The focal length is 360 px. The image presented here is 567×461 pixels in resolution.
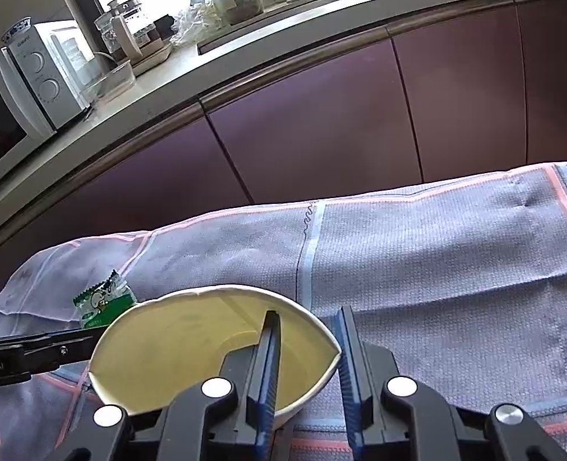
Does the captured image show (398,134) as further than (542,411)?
Yes

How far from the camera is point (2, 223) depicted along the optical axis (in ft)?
1.706

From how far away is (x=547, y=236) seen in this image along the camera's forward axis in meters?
0.152

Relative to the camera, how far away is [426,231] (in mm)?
192

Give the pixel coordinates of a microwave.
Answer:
[2, 106]

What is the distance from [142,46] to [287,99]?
542mm

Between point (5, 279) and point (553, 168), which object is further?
point (5, 279)

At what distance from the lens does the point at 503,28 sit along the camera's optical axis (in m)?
0.541

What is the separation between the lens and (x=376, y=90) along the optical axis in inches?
22.46

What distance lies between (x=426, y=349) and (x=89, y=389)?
226 millimetres

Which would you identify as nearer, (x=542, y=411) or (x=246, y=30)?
(x=542, y=411)

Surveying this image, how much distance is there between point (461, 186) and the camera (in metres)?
0.207

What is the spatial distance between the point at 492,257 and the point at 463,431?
0.126 metres

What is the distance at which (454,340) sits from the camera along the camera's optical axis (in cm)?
14.8

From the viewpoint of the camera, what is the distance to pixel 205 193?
608 millimetres

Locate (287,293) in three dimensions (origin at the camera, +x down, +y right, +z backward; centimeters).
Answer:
(3.7, 0.2, -20.4)

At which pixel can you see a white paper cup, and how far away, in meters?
(187, 355), 0.123 meters

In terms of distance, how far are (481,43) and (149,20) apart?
83.7 centimetres

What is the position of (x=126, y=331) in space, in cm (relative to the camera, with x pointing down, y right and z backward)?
(3.9, -6.1, -12.5)
